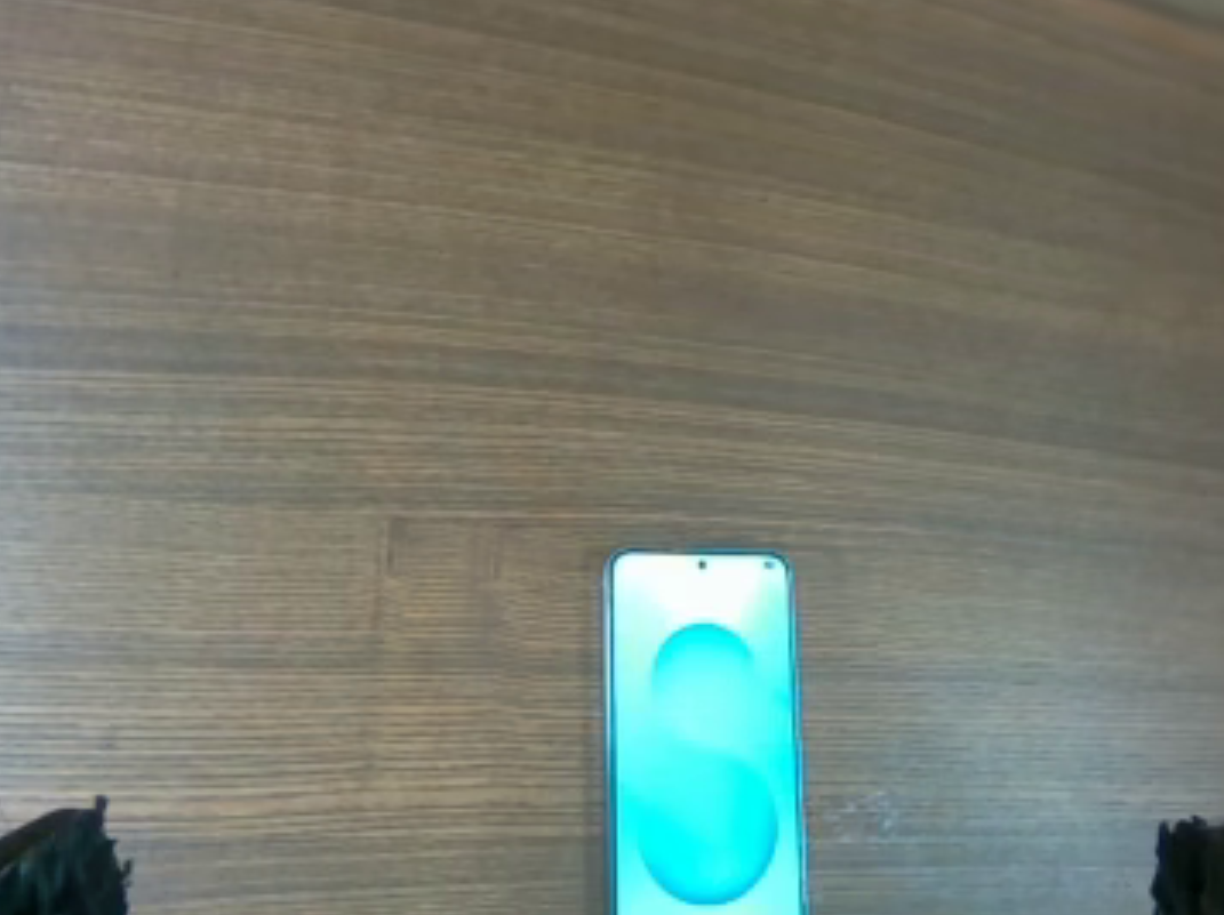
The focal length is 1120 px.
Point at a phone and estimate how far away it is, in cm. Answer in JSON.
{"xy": [701, 604], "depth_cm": 39.4}
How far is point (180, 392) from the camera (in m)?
0.357
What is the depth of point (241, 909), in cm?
33.2
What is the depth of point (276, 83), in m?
0.388
